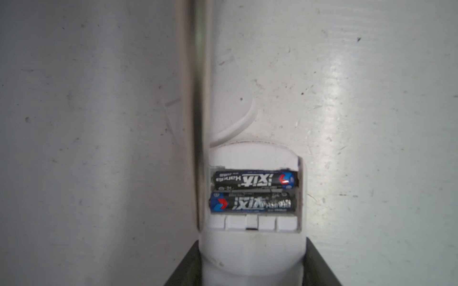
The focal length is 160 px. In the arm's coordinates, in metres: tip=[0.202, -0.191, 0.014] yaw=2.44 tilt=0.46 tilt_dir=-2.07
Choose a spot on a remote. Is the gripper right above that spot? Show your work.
Remote: pixel (250, 252)
Going straight down, the gripper lands at: (242, 247)
Gap right in the image ≈ 0.006 m
Gap up in the image ≈ 0.010 m, after correcting for the viewing angle (in raw pixels, the point is below the landing spot)
Image right, in the arm's axes = (cos(yaw), sin(yaw)) = (cos(2.44), sin(2.44)) = (-0.764, 0.645)
Image up, in the arm's axes = (-sin(yaw), cos(yaw)) = (-0.645, -0.764)
Move = gap right × image right + gap up × image up = 0.006 × (-0.764, 0.645) + 0.010 × (-0.645, -0.764) = (-0.011, -0.004) m
New position = tip + move = (0.202, -0.191) + (-0.011, -0.004) = (0.191, -0.195) m
Length of the move = √((-0.011)² + (-0.004)²) = 0.012 m
Lined up (within 0.02 m)? 0.012 < 0.02, so yes
